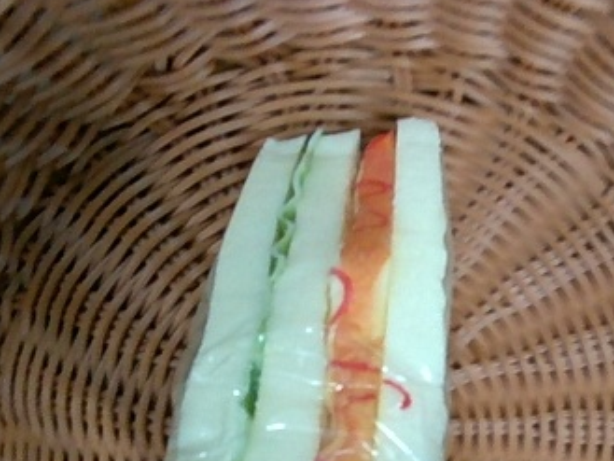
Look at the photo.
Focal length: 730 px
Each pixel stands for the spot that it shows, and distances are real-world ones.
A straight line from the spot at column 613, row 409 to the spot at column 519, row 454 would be 3.2 cm long.
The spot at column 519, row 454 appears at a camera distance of 20.9 cm.
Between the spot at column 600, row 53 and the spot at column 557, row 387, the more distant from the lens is the spot at column 557, row 387.
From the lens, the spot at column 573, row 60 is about 18.6 cm away.
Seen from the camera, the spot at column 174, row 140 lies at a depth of 21.6 cm.
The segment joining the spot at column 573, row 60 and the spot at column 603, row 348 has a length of 8.4 cm.
